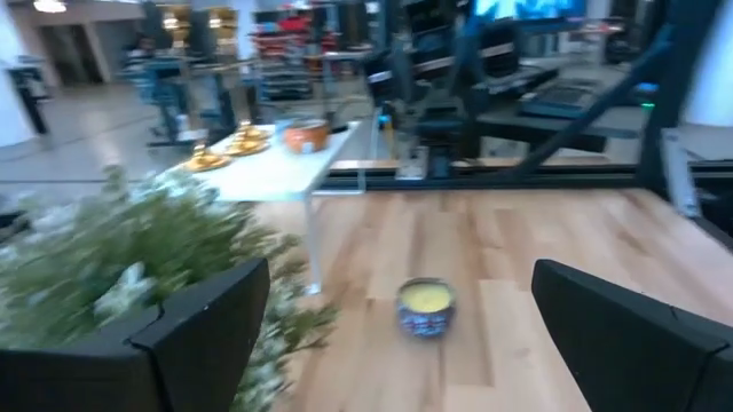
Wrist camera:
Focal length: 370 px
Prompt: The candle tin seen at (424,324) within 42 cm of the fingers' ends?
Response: yes

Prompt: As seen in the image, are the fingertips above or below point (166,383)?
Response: above

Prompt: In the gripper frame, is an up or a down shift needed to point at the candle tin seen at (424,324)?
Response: down

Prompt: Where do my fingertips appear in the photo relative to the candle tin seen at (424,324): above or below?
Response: above

